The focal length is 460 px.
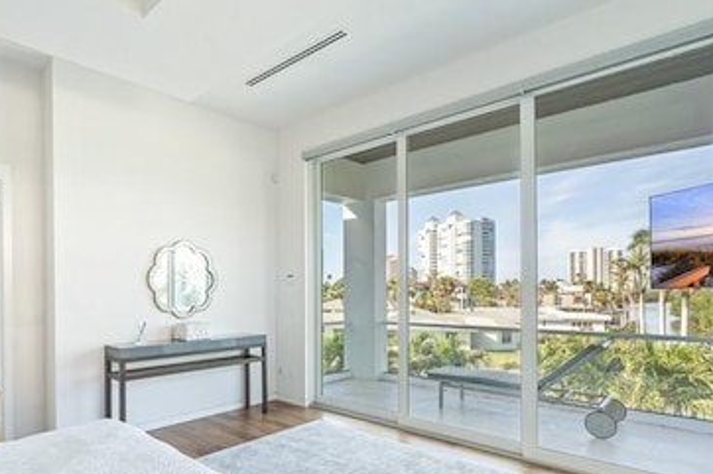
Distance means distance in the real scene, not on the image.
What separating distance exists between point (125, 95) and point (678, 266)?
4199 mm

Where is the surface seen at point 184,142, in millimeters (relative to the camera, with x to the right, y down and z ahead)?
(-1718, -901, 4423)

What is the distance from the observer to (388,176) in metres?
4.63

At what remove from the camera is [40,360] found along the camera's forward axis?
3319 mm

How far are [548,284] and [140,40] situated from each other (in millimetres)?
3348

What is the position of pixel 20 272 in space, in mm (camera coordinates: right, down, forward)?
(-2719, 283, 3325)

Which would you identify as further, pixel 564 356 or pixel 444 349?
pixel 444 349

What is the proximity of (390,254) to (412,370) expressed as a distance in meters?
1.11

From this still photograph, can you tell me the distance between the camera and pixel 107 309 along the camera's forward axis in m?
3.63

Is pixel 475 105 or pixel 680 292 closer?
pixel 680 292

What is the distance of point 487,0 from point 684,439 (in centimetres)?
304

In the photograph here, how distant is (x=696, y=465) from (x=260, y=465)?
8.82 ft

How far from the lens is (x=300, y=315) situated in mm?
4902

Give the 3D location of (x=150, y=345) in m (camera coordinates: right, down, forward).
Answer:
(-1.78, 0.94, 3.63)

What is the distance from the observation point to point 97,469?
1.39 meters

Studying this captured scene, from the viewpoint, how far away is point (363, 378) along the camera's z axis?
4.70m

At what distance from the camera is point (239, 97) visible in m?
4.49

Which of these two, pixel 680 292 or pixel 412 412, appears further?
pixel 412 412

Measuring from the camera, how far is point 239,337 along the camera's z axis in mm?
4312

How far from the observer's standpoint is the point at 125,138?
12.8 ft

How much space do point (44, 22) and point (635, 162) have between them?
12.9 feet
